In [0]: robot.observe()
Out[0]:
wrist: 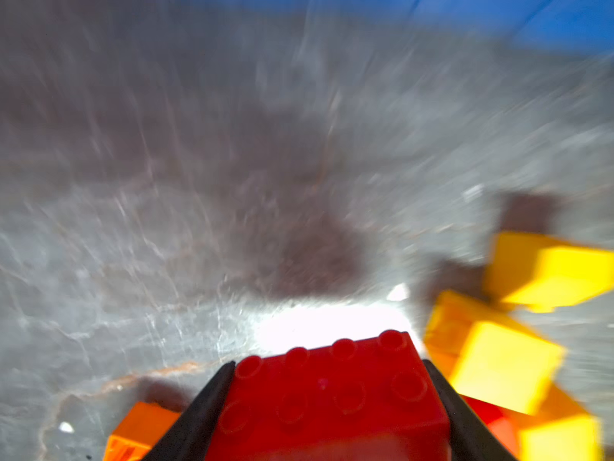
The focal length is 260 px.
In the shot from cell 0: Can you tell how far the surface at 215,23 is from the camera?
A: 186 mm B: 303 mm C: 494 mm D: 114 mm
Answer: D: 114 mm
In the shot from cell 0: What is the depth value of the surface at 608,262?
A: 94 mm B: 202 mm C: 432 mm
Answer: A: 94 mm
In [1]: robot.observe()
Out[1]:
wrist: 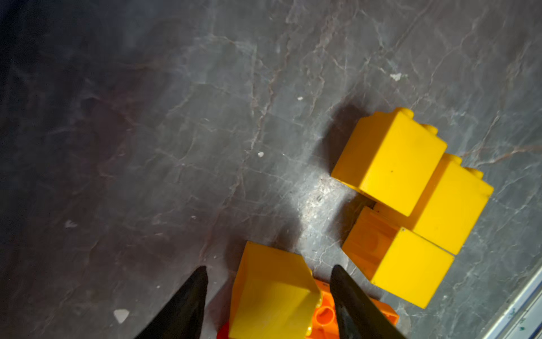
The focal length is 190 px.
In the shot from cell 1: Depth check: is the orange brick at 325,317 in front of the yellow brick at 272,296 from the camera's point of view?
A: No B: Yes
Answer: A: No
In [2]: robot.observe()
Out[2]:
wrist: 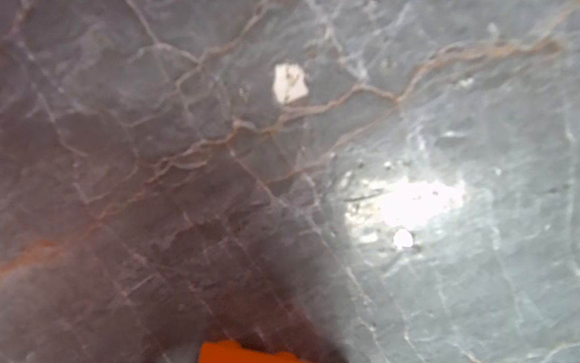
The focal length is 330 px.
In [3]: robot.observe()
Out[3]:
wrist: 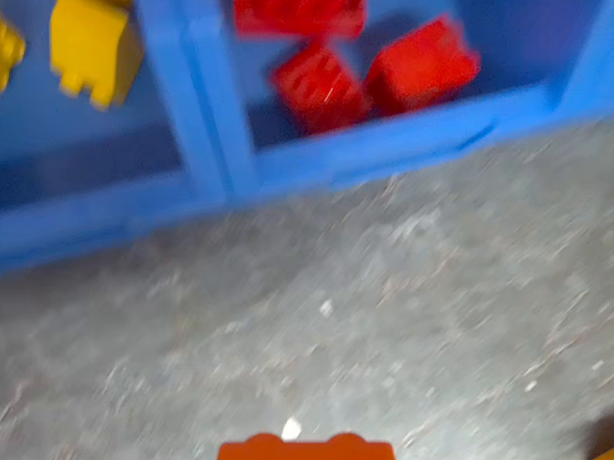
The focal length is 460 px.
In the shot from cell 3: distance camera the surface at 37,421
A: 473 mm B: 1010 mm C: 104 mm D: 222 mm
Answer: D: 222 mm
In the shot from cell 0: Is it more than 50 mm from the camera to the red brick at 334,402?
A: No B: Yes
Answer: B: Yes
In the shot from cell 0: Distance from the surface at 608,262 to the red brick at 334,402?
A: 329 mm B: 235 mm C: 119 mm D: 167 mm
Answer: C: 119 mm
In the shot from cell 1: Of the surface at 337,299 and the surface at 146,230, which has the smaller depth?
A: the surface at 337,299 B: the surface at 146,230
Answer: A: the surface at 337,299
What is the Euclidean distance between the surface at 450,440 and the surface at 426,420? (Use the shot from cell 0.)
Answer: 11 mm
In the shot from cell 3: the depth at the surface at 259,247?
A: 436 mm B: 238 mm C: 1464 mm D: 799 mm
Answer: B: 238 mm
